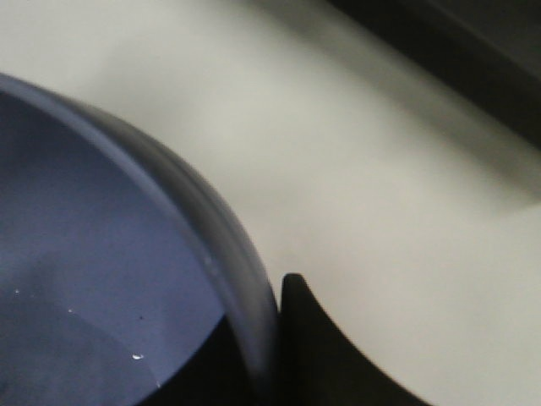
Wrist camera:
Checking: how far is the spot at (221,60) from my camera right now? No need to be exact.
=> 29 cm
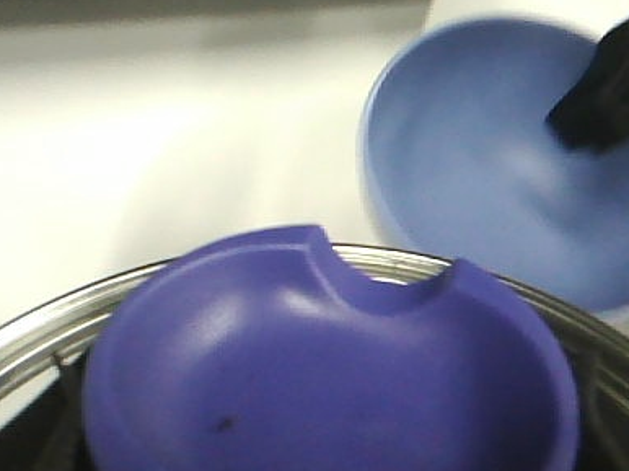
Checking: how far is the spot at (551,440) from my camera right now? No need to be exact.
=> 10 cm
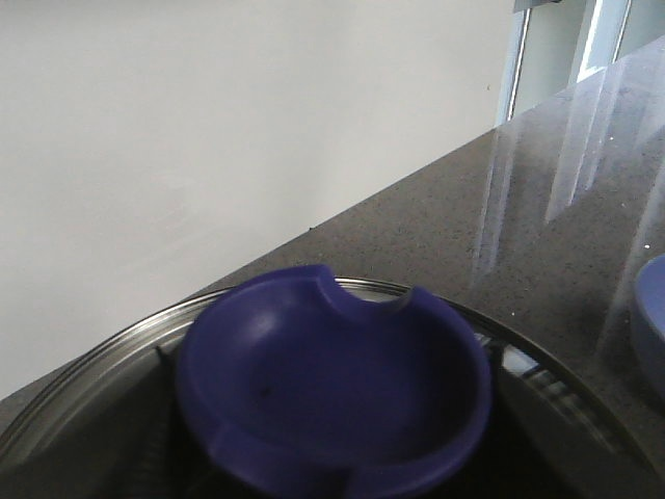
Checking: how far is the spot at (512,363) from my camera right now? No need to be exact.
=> 10 cm
